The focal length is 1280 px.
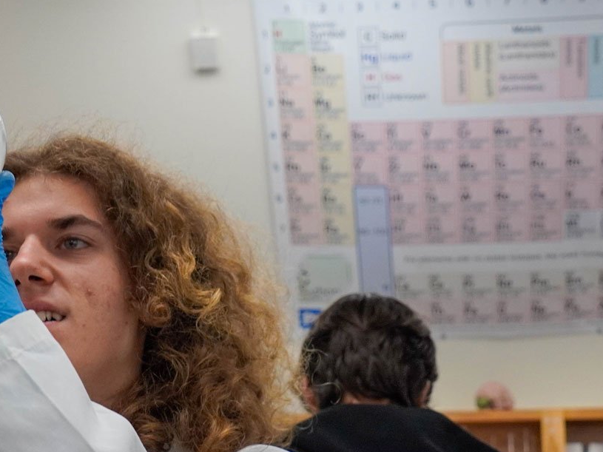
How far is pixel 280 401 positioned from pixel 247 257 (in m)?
0.21

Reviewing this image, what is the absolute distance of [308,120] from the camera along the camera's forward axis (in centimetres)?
415

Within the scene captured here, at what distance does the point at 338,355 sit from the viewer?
2256 mm

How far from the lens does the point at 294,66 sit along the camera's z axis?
13.4ft

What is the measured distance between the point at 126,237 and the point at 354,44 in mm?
2630

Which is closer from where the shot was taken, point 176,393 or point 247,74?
point 176,393

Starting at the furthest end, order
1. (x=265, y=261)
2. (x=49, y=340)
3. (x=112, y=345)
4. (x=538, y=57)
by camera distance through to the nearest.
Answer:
(x=538, y=57) → (x=265, y=261) → (x=112, y=345) → (x=49, y=340)

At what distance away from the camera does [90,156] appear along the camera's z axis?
60.9 inches

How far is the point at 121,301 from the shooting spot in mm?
1457

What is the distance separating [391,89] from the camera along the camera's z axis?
4.10 m

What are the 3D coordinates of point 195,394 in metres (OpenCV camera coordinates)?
(-0.12, 0.19, 1.44)

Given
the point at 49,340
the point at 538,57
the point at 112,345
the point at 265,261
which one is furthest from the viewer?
the point at 538,57

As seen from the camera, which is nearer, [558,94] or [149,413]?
[149,413]

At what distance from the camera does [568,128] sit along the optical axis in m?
4.13

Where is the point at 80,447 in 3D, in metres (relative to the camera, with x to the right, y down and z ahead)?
(-0.16, 0.16, 0.90)

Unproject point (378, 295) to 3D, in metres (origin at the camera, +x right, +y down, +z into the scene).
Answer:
(0.14, 0.13, 2.31)

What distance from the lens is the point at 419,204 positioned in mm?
4242

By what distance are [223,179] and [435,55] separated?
2.72ft

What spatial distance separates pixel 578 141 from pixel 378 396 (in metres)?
2.14

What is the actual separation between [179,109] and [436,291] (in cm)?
107

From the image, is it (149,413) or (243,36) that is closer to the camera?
(149,413)

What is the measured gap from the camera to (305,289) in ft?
14.3

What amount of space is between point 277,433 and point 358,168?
2690 mm
